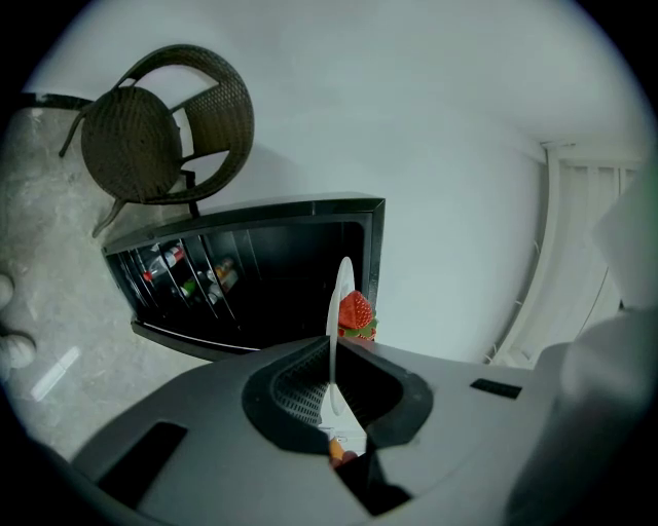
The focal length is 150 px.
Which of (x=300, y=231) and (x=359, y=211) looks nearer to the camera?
(x=359, y=211)

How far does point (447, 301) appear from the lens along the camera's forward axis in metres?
0.94

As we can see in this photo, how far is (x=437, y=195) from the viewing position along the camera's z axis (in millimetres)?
706

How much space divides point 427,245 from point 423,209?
8.20 inches

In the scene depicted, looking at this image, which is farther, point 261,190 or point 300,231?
point 261,190

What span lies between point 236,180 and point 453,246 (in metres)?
1.32

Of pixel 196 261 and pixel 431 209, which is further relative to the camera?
pixel 431 209

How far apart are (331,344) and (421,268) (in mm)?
940

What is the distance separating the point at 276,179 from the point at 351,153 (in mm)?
403

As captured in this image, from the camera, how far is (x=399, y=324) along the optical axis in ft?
3.36

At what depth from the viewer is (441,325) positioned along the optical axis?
102.1 centimetres

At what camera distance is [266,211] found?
22.5 cm

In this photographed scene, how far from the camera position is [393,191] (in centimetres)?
72.3

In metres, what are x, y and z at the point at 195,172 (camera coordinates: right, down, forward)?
(-0.836, -0.563, 0.705)

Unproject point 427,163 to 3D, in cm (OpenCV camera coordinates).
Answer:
(50.4, -51.3, 65.0)

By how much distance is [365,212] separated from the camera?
226 mm

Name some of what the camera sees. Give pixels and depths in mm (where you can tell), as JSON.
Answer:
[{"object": "strawberry", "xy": [356, 312], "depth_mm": 127}, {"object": "fridge shelves", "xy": [195, 270], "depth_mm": 338}, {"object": "plate", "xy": [338, 299]}]

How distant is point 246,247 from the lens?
0.54 m
